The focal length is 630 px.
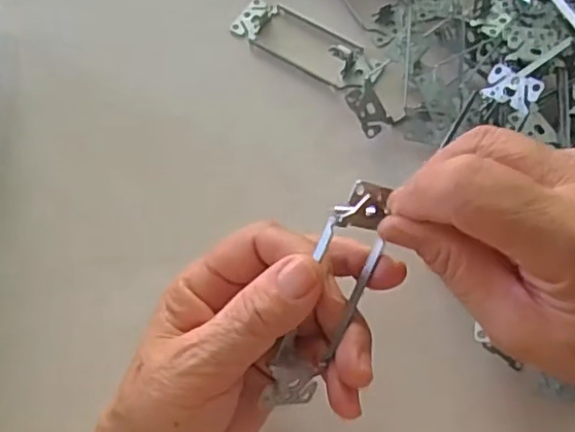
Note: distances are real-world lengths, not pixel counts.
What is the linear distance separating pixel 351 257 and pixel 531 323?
86 mm

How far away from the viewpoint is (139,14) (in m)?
0.437

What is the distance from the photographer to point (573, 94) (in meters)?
0.362

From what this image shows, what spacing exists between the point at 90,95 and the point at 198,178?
99 millimetres

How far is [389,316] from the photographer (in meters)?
0.349

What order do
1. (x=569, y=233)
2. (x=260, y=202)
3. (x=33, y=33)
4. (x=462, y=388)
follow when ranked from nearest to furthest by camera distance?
1. (x=569, y=233)
2. (x=462, y=388)
3. (x=260, y=202)
4. (x=33, y=33)

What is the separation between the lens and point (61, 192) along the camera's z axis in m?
0.393

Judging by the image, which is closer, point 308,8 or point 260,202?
point 260,202

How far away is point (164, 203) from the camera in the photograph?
15.51 inches

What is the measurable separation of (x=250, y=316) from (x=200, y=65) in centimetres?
23.1

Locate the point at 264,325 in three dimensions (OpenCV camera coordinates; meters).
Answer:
(-0.009, 0.043, 0.248)

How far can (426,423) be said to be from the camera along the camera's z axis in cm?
33.7

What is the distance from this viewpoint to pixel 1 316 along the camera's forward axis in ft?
1.177

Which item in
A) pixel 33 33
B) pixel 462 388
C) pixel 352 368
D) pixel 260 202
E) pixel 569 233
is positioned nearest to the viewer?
pixel 569 233

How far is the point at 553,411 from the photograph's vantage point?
1.104 feet

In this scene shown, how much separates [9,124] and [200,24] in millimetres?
142

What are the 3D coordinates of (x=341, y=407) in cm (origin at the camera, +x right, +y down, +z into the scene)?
(2.4, 8.3, 27.5)

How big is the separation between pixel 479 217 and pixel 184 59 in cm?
28.3

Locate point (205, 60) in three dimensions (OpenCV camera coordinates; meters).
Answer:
(-0.056, -0.107, 0.425)

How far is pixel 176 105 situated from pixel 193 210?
7.7 centimetres

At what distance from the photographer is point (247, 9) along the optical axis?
431mm

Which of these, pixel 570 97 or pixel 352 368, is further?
pixel 570 97
